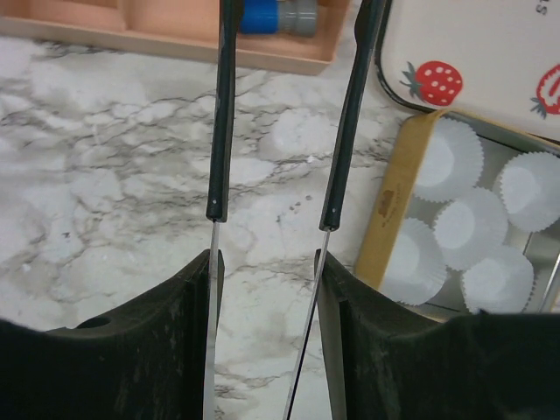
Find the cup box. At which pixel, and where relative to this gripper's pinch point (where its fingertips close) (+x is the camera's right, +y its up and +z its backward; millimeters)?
[395, 210], offset (107, 21, -156)

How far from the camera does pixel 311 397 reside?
0.37 meters

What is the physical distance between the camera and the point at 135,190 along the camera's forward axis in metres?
0.31

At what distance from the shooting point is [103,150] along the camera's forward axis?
0.30 meters

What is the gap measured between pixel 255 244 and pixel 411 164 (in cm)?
16.1

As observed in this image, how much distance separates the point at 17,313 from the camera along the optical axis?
312 millimetres

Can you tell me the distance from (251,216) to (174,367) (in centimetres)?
25.1

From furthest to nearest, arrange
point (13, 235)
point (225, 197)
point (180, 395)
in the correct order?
1. point (13, 235)
2. point (225, 197)
3. point (180, 395)

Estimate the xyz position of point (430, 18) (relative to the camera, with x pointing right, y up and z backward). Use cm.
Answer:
(14.0, 18.4, -32.1)

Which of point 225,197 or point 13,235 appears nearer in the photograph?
point 225,197

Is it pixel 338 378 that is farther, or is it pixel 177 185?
pixel 177 185

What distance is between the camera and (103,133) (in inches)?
11.78

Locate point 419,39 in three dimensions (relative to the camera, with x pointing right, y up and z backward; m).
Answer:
(0.130, 0.164, -0.323)

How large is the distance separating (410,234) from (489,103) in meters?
0.15

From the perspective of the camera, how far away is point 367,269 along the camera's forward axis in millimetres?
328

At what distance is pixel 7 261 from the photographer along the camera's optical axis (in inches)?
11.97

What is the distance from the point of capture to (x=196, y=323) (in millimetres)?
99

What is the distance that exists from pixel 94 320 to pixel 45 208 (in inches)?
11.13
